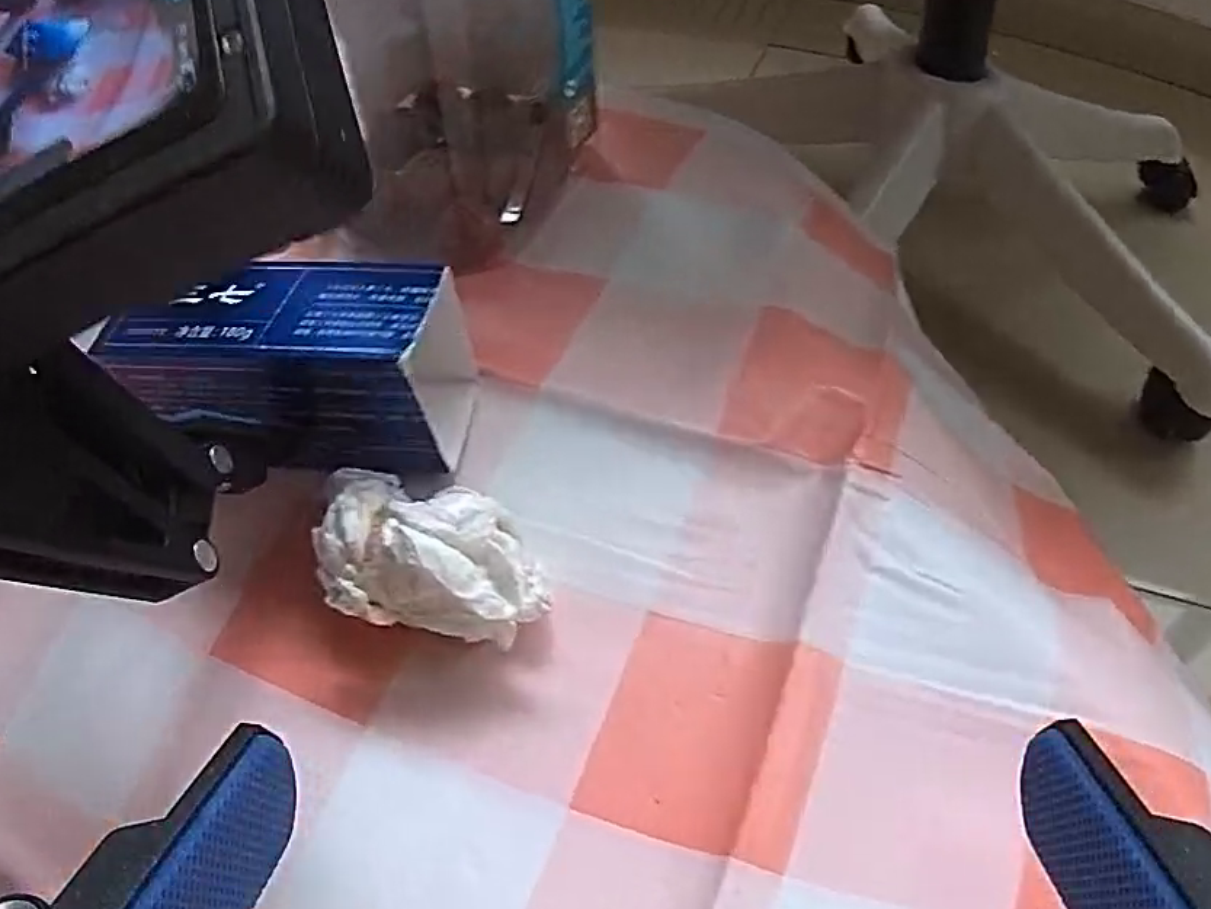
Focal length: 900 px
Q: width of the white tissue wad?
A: About 3 cm
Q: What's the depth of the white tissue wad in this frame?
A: About 20 cm
